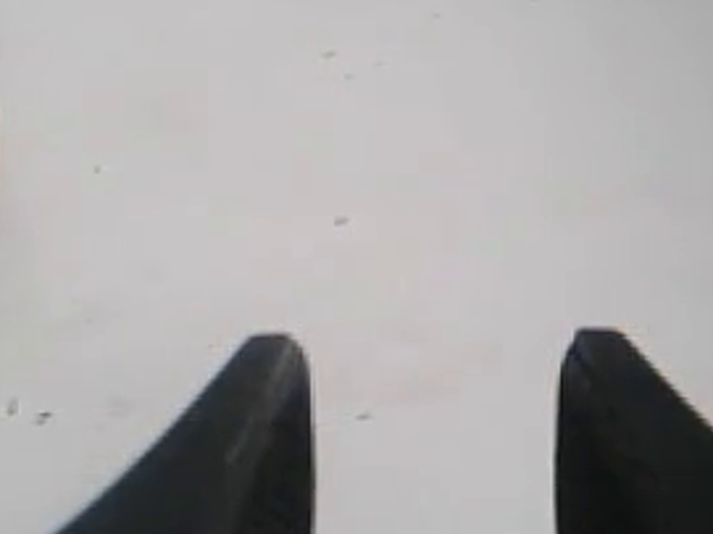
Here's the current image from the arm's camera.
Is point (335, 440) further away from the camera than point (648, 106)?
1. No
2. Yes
1
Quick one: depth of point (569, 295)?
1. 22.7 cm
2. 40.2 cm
2
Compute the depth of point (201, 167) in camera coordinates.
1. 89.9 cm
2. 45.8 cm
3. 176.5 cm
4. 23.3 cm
2
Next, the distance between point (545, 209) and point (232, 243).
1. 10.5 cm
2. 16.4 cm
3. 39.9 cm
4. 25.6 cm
1
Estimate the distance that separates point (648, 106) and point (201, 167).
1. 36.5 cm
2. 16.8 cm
2
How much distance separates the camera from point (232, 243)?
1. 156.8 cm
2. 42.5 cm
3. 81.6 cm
2
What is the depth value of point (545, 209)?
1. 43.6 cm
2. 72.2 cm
1
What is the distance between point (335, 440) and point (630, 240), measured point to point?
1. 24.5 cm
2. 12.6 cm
2
